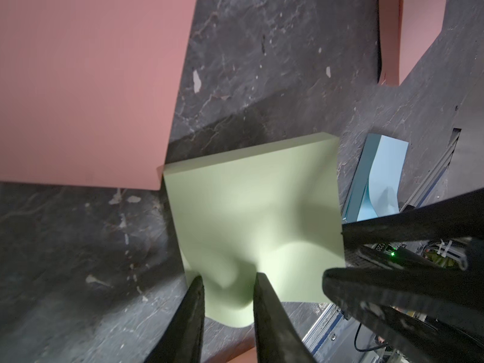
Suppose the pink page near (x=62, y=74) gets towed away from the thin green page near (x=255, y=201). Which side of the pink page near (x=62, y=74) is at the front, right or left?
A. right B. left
B.
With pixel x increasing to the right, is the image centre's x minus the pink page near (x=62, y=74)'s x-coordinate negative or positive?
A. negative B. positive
B.
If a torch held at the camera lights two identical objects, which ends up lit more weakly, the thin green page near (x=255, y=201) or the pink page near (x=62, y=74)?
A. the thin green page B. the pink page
A.
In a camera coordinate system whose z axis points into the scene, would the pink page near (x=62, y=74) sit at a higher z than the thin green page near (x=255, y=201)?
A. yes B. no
B.
